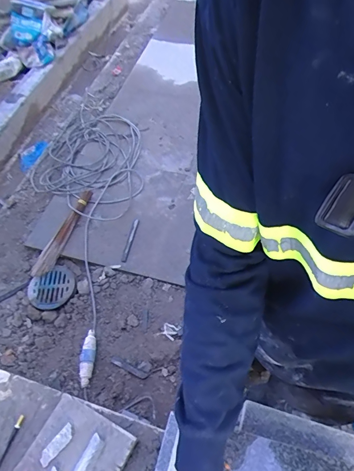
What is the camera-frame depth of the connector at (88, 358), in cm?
131.1
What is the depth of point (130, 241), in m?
1.59
